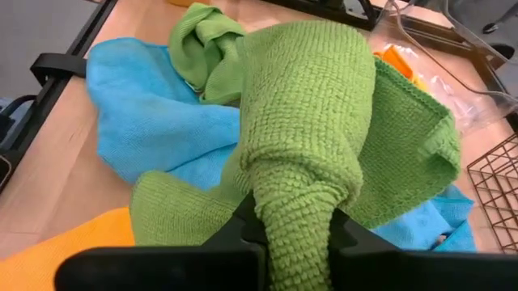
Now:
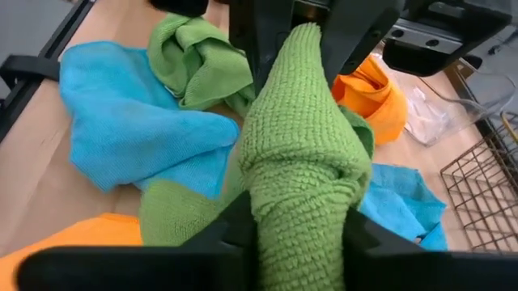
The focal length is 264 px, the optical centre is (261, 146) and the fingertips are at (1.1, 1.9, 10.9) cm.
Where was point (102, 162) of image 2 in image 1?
[126, 154]
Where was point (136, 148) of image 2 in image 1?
[158, 141]
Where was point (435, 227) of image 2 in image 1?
[461, 225]
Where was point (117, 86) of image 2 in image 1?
[140, 82]
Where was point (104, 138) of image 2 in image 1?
[128, 132]
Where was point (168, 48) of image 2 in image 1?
[189, 43]
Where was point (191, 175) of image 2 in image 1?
[212, 168]
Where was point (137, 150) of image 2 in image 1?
[159, 144]
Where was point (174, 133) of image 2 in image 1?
[195, 127]
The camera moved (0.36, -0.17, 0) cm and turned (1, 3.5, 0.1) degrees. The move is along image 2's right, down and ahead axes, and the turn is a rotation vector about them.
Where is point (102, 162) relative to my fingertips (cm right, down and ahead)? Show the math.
In image 1: (126, 154)
Lens distortion: small
With the camera's turn undone = (126, 154) rotated by (-1, -3.5, -0.1) degrees = (105, 159)
Parallax in x = 105 − 102 = 3 px, too small to triangulate
Estimated depth ≈ 22.5 cm
Right of the camera ≈ -13.7 cm
Down from the camera ≈ 1.3 cm
Offset = (right, down, depth) − fingertips = (-13.7, 1.3, 22.5) − (1.1, 1.9, 10.9) = (-14.8, -0.6, 11.6) cm
Between the fingers? no
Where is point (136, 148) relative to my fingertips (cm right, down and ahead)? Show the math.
In image 1: (158, 141)
Lens distortion: small
With the camera's turn undone = (158, 141) rotated by (-1, -3.5, -0.1) degrees = (139, 146)
Parallax in x = 139 − 136 = 3 px, too small to triangulate
Estimated depth ≈ 23.7 cm
Right of the camera = (x − centre x) × depth ÷ focal length = (136 − 261) × 23.7 ÷ 264 = -11.2 cm
Down from the camera = (y − centre y) × depth ÷ focal length = (148 − 146) × 23.7 ÷ 264 = 0.2 cm
Offset = (right, down, depth) − fingertips = (-11.2, 0.2, 23.7) − (1.1, 1.9, 10.9) = (-12.3, -1.7, 12.8) cm
Between the fingers? no
